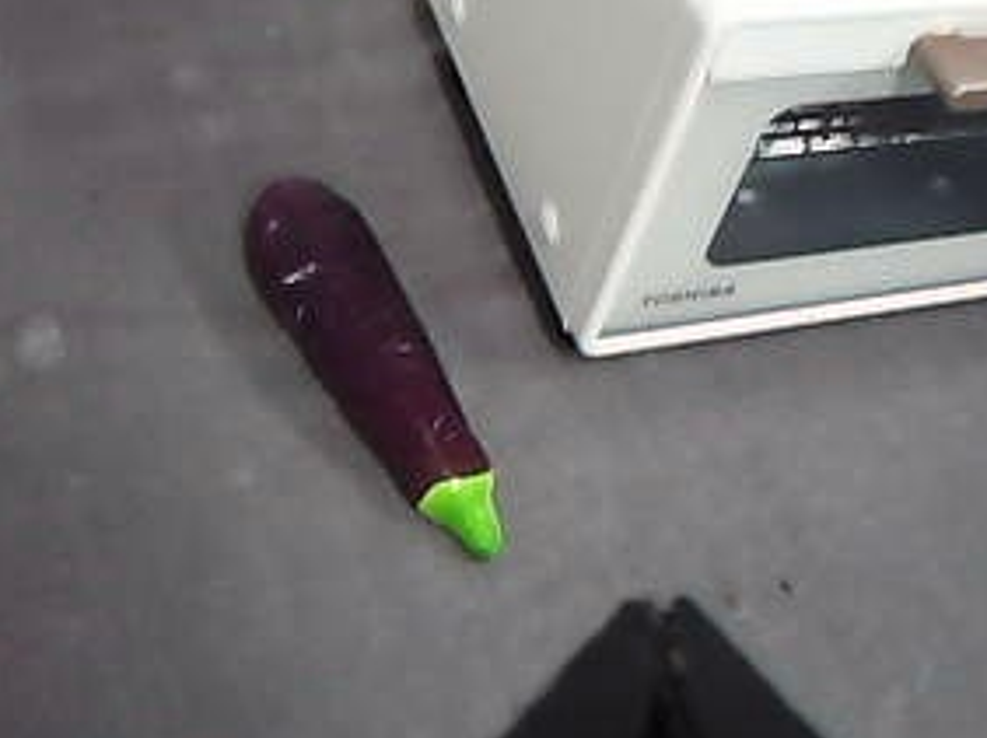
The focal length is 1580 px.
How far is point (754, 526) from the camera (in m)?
0.608
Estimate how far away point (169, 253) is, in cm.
61.4
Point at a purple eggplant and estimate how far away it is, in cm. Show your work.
Position in the image: (323, 274)
Edges: (267, 190), (502, 542)
Size in pixels = sqrt((502 - 267)^2 + (542 - 190)^2) = 423 px
Real size ≈ 16.2 cm
Distance from the camera = focal length * real size / size in pixels = 1580 * 16.2 / 423 = 60.5 cm
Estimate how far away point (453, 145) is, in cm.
68.8
